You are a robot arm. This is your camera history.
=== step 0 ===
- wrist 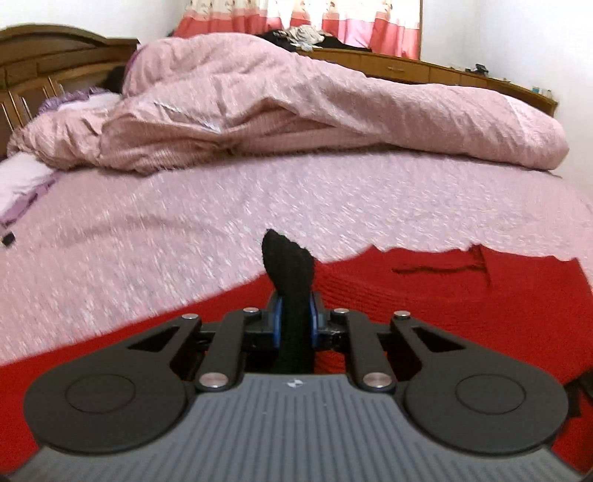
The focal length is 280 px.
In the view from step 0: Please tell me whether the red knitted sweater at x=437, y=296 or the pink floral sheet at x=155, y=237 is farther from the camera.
the pink floral sheet
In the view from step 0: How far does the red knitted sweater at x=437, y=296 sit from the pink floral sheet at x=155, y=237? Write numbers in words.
three hundred thirty-four millimetres
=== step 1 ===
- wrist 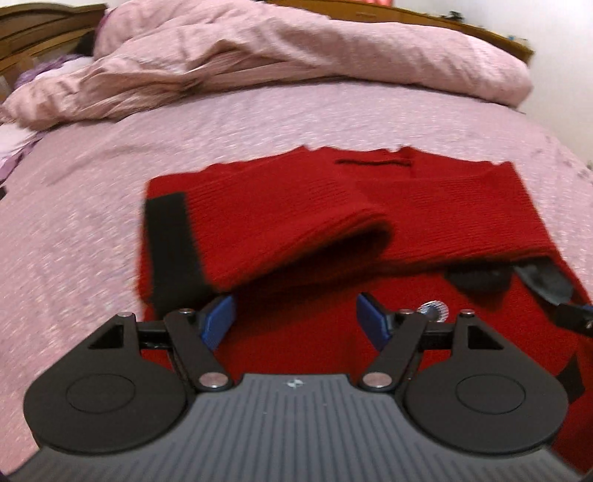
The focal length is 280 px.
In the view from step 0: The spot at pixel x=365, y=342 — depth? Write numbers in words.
seventy-eight millimetres
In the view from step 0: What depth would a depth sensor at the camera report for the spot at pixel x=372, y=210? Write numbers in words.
three hundred eighty-seven millimetres
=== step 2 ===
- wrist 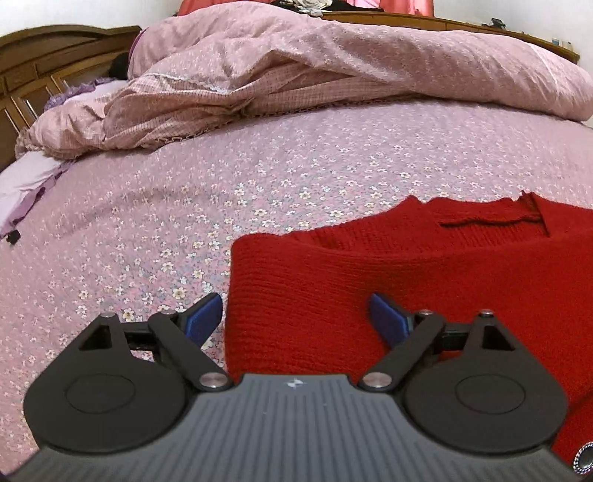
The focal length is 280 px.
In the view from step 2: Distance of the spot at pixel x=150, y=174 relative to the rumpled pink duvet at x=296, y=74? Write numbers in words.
three hundred two millimetres
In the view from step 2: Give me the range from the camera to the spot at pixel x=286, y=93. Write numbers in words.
four hundred fifty-nine millimetres
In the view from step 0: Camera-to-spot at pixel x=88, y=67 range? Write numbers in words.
nine hundred eighty-six millimetres
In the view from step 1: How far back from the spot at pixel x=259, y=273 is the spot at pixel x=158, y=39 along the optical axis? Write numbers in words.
three hundred fifty-two millimetres
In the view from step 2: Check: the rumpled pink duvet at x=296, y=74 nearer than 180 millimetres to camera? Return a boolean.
false
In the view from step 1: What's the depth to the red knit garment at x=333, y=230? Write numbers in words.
one hundred sixty-five millimetres
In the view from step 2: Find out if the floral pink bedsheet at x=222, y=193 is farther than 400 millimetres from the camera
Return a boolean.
false
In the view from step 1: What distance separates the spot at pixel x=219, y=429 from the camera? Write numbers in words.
forty-three millimetres
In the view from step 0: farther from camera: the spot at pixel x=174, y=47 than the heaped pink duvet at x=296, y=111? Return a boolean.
true
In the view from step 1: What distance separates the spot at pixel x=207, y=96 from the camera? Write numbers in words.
five hundred forty-five millimetres
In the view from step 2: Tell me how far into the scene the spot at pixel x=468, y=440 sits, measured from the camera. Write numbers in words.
thirty-five millimetres
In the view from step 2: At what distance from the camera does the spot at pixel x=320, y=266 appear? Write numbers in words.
one hundred forty-nine millimetres
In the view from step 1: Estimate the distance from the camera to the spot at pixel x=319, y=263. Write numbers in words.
one hundred eighty-three millimetres
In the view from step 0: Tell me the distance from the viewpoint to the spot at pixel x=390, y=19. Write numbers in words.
one thousand eight hundred eight millimetres
